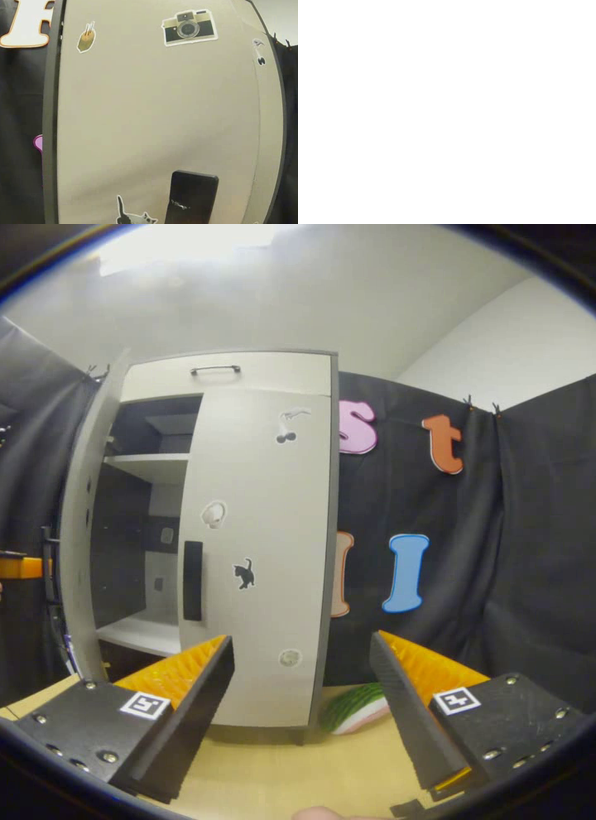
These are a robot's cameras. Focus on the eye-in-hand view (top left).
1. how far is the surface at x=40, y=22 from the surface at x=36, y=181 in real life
roughly 0.629 metres
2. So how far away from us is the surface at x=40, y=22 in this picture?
roughly 0.557 metres
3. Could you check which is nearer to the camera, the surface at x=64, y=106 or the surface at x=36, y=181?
the surface at x=64, y=106
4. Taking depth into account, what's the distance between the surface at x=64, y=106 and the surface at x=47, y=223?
roughly 0.213 metres
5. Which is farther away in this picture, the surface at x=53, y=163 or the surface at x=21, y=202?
the surface at x=21, y=202
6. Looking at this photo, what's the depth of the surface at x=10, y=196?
roughly 0.495 metres
